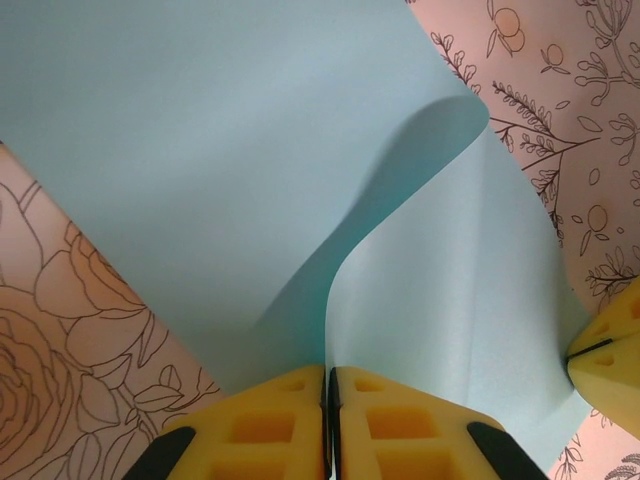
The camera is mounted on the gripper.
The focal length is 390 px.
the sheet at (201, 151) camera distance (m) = 0.087
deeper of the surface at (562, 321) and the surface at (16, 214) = surface at (562, 321)
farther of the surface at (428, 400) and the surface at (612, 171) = surface at (612, 171)
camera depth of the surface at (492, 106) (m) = 0.114
